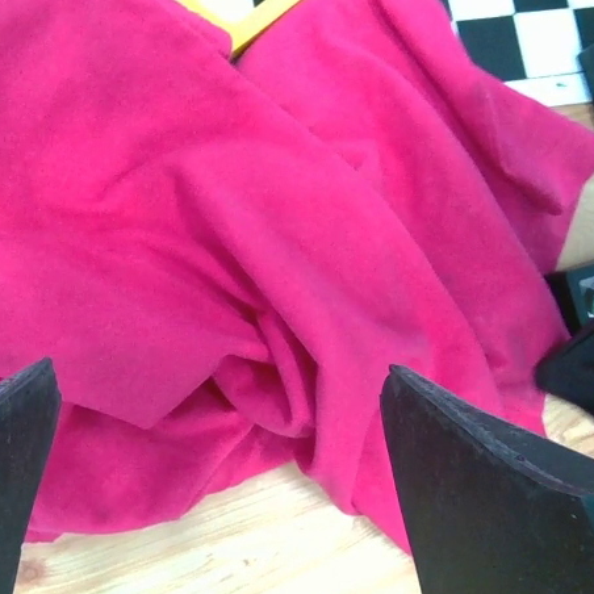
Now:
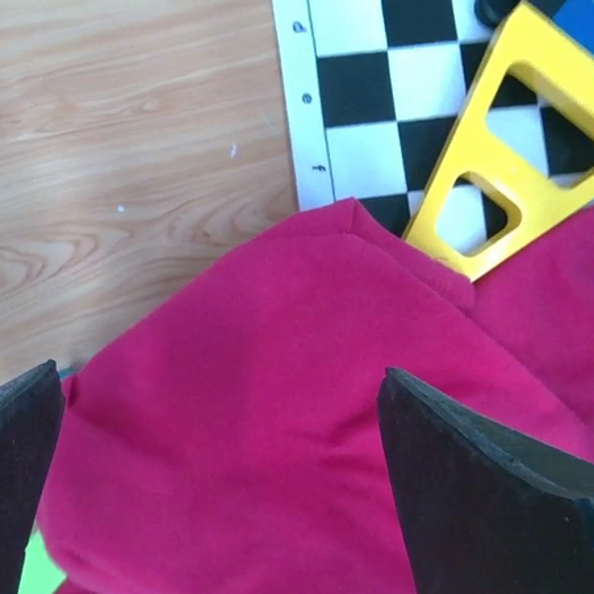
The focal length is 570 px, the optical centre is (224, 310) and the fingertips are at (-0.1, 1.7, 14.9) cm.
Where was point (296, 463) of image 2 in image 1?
[63, 214]
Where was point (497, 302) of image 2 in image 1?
[262, 59]
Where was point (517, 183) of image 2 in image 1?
out of view
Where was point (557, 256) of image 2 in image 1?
[318, 19]
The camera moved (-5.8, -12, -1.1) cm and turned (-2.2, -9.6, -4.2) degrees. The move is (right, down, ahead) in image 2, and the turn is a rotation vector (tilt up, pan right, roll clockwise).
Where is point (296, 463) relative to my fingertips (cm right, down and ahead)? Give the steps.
Same point in image 1: (63, 214)
Lens distortion: small
Without the rotation = (63, 214) rotated by (2.2, 9.6, 4.2) degrees = (169, 187)
Parallax in y = 187 - 463 = -276 px
Pixels from centre = 187 - 310 = -123 px
Depth = (focal length * move down - pixels from centre * move ahead) / parallax = (570 * (-12) - (-123) * (-1.1)) / (-276) = (-6840 - 135.3) / (-276) = -6975.3 / (-276) = 25.3 cm
Right of the camera = (x - centre x) * depth / focal length = (296 - 224) * 25.3 / 570 = 3.2 cm
Down from the camera = (y - centre y) * depth / focal length = (463 - 310) * 25.3 / 570 = 6.8 cm
From the fingertips = (right, down, depth) - fingertips = (3.2, 6.8, 25.3) - (-0.1, 1.7, 14.9) = (3.3, 5.1, 10.4) cm
Would the fingertips close on that exact spot? no
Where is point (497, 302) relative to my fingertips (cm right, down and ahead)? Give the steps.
Same point in image 1: (262, 59)
Lens distortion: small
Without the rotation = (262, 59) rotated by (2.2, 9.6, 4.2) degrees = (382, 32)
Parallax in y = 32 - 302 = -270 px
Pixels from centre = 32 - 310 = -278 px
Depth = (focal length * move down - pixels from centre * move ahead) / parallax = (570 * (-12) - (-278) * (-1.1)) / (-270) = (-6840 - 305.8) / (-270) = -7145.8 / (-270) = 26.5 cm
Right of the camera = (x - centre x) * depth / focal length = (497 - 224) * 26.5 / 570 = 12.7 cm
Down from the camera = (y - centre y) * depth / focal length = (302 - 310) * 26.5 / 570 = -0.4 cm
From the fingertips = (right, down, depth) - fingertips = (12.7, -0.4, 26.5) - (-0.1, 1.7, 14.9) = (12.8, -2.1, 11.6) cm
Would the fingertips close on that exact spot? no
